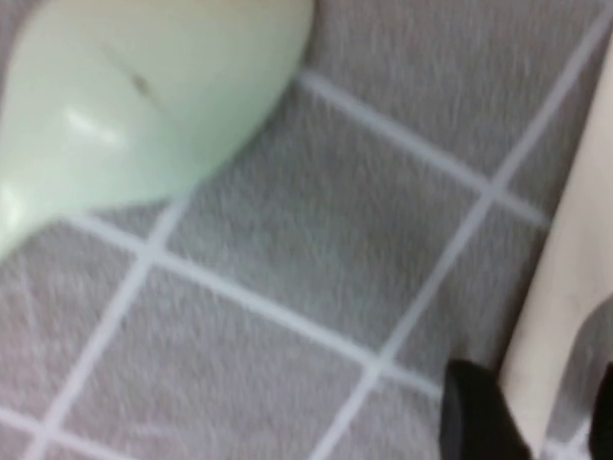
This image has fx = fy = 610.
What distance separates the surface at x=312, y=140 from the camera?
That's 10.9 centimetres.

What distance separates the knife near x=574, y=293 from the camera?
That's 12.0 centimetres.

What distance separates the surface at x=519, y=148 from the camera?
That's 11.7 centimetres.

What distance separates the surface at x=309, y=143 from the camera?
That's 10.9 centimetres.

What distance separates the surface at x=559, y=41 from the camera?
That's 11.4 centimetres.

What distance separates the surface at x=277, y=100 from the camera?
That's 10.6 centimetres.

